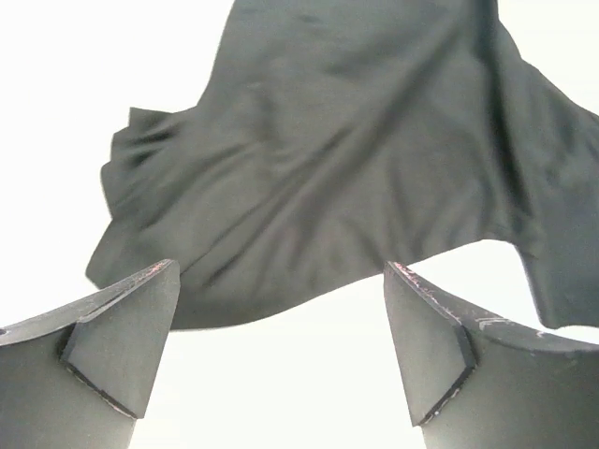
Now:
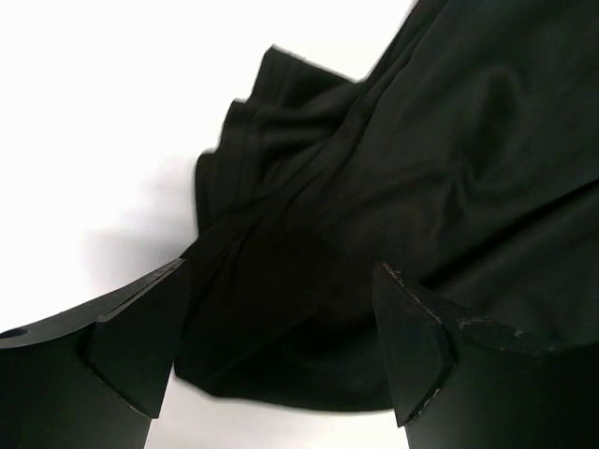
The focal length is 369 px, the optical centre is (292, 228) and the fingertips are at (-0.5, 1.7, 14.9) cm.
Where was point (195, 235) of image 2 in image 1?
[109, 218]
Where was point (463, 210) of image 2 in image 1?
[269, 169]
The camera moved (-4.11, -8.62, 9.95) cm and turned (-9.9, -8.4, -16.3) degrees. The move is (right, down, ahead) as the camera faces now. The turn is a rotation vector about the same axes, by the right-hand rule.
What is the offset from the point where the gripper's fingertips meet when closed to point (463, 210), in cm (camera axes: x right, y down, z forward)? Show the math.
In image 1: (269, 169)
Lens distortion: small
With the camera's turn undone = (269, 169) rotated by (9.9, 8.4, 16.3) degrees = (351, 105)
Disparity in x = 351 - 463 = -112 px
Pixels from centre = 351 - 292 = 59 px
Depth = (focal length × move right - pixels from centre × move ahead) / disparity = (369 × (-4.11) - 59 × 9.95) / (-112) = (-1516.59 - 587.05) / (-112) = -2103.64 / (-112) = 18.8 cm
Right of the camera = (x - centre x) × depth / focal length = (463 - 292) × 18.8 / 369 = 8.7 cm
Down from the camera = (y - centre y) × depth / focal length = (210 - 228) × 18.8 / 369 = -0.9 cm
Offset = (right, down, depth) - fingertips = (8.7, -0.9, 18.8) - (-0.5, 1.7, 14.9) = (9.2, -2.6, 3.9) cm
Between the fingers? no
